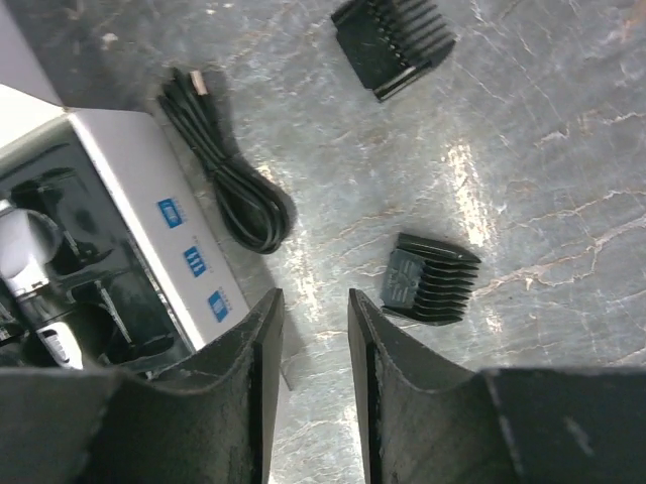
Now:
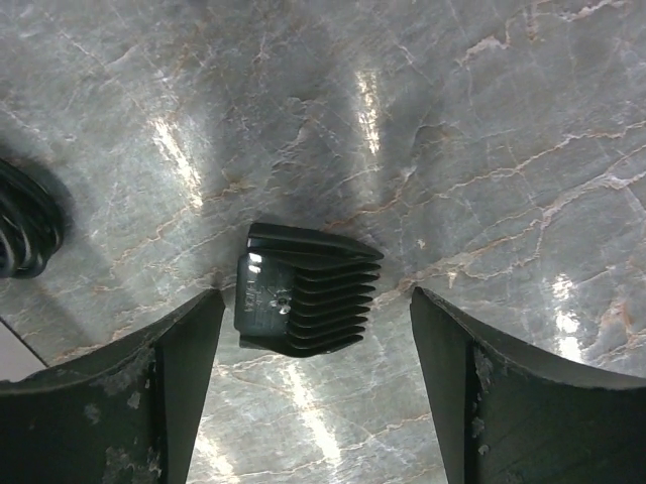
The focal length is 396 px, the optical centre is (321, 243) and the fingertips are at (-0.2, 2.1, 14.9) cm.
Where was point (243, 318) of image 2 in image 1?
[386, 293]
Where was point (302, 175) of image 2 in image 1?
[433, 206]
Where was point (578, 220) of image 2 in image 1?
[623, 249]
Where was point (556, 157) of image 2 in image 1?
[604, 205]
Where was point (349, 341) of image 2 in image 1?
[451, 319]
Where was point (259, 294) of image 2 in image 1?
[398, 278]
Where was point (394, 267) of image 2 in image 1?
[487, 271]
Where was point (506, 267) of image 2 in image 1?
[569, 278]
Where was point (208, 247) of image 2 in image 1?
[369, 247]
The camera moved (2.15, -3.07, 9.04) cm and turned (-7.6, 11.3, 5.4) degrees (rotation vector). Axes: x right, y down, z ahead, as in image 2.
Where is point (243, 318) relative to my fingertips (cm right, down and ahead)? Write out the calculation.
In image 1: (386, 293)
Lens distortion: small
With the camera's turn undone = (386, 293) rotated by (7.6, -11.3, -5.4) degrees = (309, 237)
Shift in y = 237 − 318 = -81 px
Pixels from centre = 237 − 243 = -6 px
Depth = (focal length × move down − pixels from centre × move ahead) / shift = (396 × (-3.07) − (-6) × 9.04) / (-81) = (-1215.72 − (-54.24)) / (-81) = -1161.48 / (-81) = 14.3 cm
Right of the camera = (x − centre x) × depth / focal length = (243 − 321) × 14.3 / 396 = -2.8 cm
Down from the camera = (y − centre y) × depth / focal length = (318 − 243) × 14.3 / 396 = 2.7 cm
Offset = (right, down, depth) − fingertips = (-2.8, 2.7, 14.3) − (-0.2, 2.1, 14.9) = (-2.6, 0.6, -0.6) cm
Between the fingers? maybe
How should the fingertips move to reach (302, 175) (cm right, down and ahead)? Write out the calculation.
In image 1: (433, 206)
Lens distortion: small
With the camera's turn undone = (433, 206) rotated by (7.6, -11.3, -5.4) degrees = (347, 147)
Shift in x = 347 − 302 = 45 px
Pixels from centre = 347 − 321 = 26 px
Depth = (focal length × move right − pixels from centre × move ahead) / shift = (396 × 2.15 − 26 × 9.04) / 45 = (851.4 − 235.04) / 45 = 616.36 / 45 = 13.7 cm
Right of the camera = (x − centre x) × depth / focal length = (302 − 321) × 13.7 / 396 = -0.7 cm
Down from the camera = (y − centre y) × depth / focal length = (175 − 243) × 13.7 / 396 = -2.4 cm
Offset = (right, down, depth) − fingertips = (-0.7, -2.4, 13.7) − (-0.2, 2.1, 14.9) = (-0.5, -4.5, -1.2) cm
Between the fingers? no
